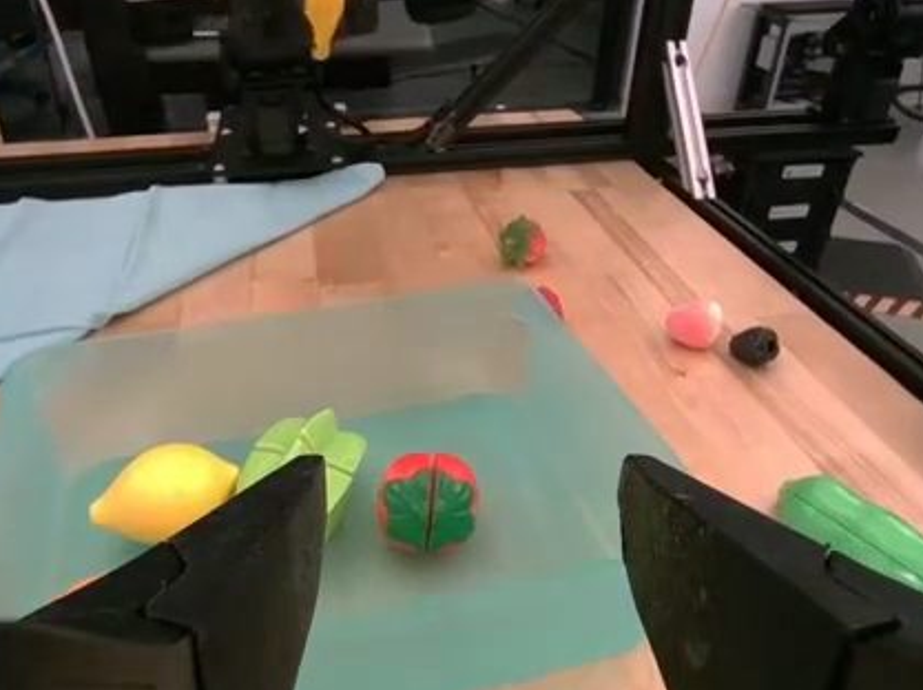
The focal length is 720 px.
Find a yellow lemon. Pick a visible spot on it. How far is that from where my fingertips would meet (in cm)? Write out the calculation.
Where the fingertips would meet: at (478, 489), depth: about 11.0 cm
Yellow lemon: at (175, 481), depth: about 29.9 cm
Ahead = object depth - fingertip depth = 29.9 - 11.0 = 18.9 cm
Right of the fingertips: about -10.9 cm
Down from the fingertips: about 3.0 cm
Total distance = sqrt(ahead^2 + right^2 + down^2) = sqrt(18.9^2 + (-10.9)^2 + 3.0^2) = 22.0 cm
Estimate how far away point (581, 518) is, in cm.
32.7
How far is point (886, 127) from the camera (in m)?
0.739
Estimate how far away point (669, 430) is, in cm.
37.8
